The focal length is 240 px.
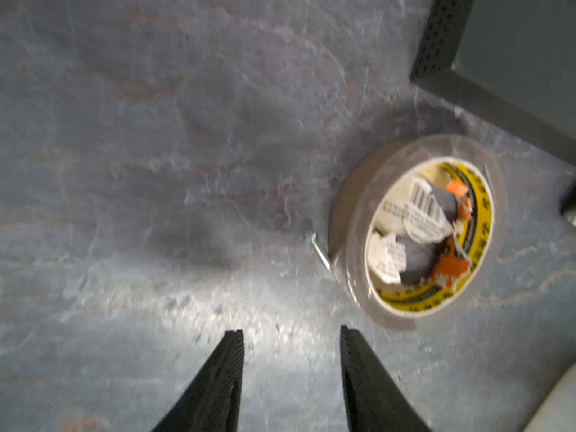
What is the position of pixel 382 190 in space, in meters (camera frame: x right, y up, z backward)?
(0.043, 0.011, -0.110)

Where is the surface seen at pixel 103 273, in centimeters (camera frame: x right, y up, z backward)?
(-8.0, -2.3, -10.5)

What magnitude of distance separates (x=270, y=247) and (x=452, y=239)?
10.5 cm

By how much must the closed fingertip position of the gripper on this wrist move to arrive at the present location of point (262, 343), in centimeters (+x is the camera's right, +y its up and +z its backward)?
(-1.4, -1.8, -3.8)

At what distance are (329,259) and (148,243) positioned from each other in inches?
3.50

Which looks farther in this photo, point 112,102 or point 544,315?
point 544,315

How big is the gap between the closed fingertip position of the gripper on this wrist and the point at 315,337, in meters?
0.05

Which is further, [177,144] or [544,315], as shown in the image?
[544,315]

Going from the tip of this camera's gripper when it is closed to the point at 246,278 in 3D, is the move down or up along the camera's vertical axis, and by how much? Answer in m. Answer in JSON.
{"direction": "up", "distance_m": 0.019}

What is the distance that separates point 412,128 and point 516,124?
58 mm

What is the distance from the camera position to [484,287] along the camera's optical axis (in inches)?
6.74

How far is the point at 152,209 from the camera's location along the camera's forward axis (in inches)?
4.10

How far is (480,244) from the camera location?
5.43 inches

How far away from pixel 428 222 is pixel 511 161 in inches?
3.04

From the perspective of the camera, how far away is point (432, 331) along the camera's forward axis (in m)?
0.17

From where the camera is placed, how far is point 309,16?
0.10 m

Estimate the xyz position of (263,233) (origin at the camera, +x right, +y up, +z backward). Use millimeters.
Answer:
(-12, -8, -120)

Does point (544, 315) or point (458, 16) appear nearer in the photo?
point (458, 16)

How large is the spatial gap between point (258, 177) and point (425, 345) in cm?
15.9

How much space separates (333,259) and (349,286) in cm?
1.5

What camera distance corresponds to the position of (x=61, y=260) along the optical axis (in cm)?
10.0

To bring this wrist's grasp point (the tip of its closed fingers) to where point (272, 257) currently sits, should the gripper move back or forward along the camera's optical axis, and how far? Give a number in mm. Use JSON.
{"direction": "forward", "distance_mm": 28}

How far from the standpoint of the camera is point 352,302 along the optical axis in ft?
0.47

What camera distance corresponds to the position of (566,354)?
22.1cm

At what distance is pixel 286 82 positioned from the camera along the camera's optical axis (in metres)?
0.11
